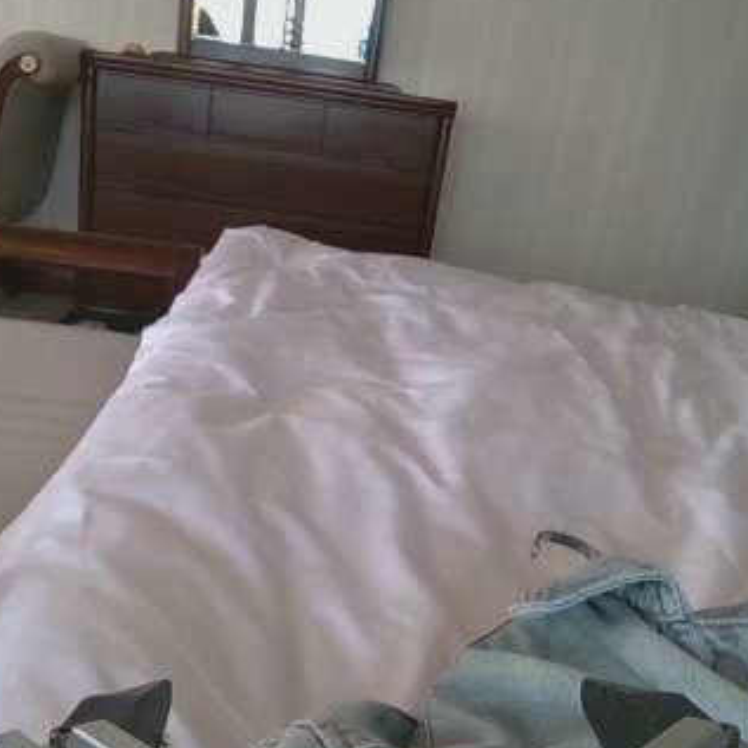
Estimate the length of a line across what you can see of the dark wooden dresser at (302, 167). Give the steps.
Physical size ≈ 112.4 cm
Opposite edges: (84, 137), (439, 186)
Size in pixels = √((439 − 84)² + (186 − 137)²) = 358 px
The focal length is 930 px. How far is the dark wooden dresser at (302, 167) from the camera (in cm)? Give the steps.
Distance = focal length × physical size ÷ size in pixels = 930 × 112.4 ÷ 358 = 292.0 cm
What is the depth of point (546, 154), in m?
3.387
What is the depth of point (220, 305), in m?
1.077
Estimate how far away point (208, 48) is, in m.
3.185
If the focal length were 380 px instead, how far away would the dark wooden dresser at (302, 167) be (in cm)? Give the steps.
Distance = focal length × physical size ÷ size in pixels = 380 × 112.4 ÷ 358 = 119.3 cm
